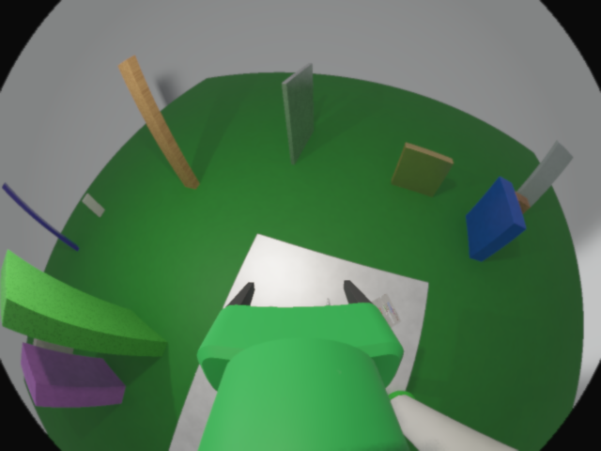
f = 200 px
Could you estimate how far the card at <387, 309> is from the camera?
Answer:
18.0 in.
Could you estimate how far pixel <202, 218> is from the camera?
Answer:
69.2 in.
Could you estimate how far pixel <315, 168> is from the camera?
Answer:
78.4 in.
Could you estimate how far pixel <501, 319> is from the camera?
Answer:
41.2 in.
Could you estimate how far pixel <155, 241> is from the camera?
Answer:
65.1 in.
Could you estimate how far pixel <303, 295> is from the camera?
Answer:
19.4 in.
